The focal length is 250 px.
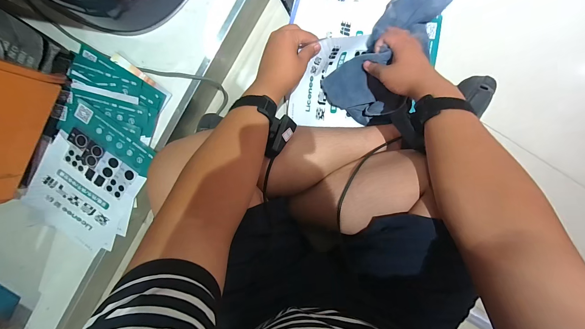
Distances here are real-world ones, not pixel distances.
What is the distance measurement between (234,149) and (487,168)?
0.312 m

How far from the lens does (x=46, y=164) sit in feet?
1.676

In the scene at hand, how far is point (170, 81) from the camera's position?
1.648 ft

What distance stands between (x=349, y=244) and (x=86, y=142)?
1.828 feet

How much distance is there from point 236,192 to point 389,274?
0.931ft

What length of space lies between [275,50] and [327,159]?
0.657ft

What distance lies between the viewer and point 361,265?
1.411 ft

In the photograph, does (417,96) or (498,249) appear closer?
(498,249)

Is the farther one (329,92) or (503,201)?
(329,92)

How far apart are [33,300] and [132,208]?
34.2 cm

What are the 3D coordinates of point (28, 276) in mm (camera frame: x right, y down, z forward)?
(-576, 245, 541)

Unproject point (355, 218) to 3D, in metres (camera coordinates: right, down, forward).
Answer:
(0.108, 0.092, 0.425)

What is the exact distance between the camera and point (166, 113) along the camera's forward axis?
1.644 ft

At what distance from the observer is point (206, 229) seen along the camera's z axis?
0.284m

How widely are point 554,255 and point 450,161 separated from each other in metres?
0.132

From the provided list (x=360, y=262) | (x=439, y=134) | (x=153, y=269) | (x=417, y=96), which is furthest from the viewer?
(x=360, y=262)

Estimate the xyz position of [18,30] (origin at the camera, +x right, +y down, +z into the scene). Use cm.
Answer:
(-48.9, -23.9, 44.4)

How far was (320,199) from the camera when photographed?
0.459 m

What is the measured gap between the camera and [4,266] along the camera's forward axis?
20.97 inches

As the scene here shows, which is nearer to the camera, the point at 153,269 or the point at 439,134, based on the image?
the point at 153,269

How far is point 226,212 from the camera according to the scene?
30.8cm

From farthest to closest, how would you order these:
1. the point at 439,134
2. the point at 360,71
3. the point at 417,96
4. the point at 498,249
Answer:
the point at 360,71 > the point at 417,96 > the point at 439,134 > the point at 498,249

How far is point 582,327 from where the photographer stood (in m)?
0.195
